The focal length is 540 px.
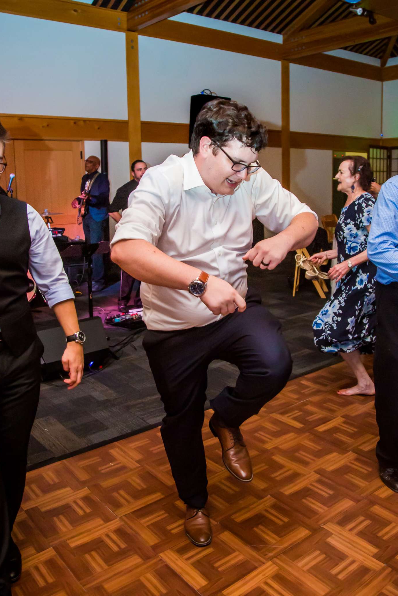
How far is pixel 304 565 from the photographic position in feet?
6.24

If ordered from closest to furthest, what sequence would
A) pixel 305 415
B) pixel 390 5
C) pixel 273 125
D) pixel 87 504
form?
pixel 87 504 → pixel 305 415 → pixel 390 5 → pixel 273 125

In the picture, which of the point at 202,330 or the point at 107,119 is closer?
the point at 202,330

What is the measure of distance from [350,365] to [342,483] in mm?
1181

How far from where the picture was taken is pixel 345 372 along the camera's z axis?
395cm

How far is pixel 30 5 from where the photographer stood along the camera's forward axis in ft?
22.7

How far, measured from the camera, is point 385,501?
229 cm

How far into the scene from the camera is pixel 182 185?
176 cm

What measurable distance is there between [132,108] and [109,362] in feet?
16.6

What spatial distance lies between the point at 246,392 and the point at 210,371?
2.17 metres

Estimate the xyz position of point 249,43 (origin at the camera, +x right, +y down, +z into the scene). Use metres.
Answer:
(0.88, -4.44, 9.48)

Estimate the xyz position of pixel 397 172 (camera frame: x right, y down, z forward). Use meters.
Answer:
(4.69, -2.97, 12.71)

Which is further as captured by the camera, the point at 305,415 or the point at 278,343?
the point at 305,415

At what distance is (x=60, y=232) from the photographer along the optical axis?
5881 millimetres

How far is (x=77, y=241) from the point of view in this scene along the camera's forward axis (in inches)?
215

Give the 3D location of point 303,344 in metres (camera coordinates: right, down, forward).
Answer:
(0.92, 0.41, 4.74)

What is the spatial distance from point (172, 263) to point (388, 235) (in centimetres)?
103

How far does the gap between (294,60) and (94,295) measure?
6.33 meters

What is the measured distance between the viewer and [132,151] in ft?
27.1

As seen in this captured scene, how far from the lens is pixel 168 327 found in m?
1.88

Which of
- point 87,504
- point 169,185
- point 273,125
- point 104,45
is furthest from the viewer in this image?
point 273,125

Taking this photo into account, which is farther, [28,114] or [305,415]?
[28,114]

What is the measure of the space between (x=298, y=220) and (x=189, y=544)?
1.28 meters
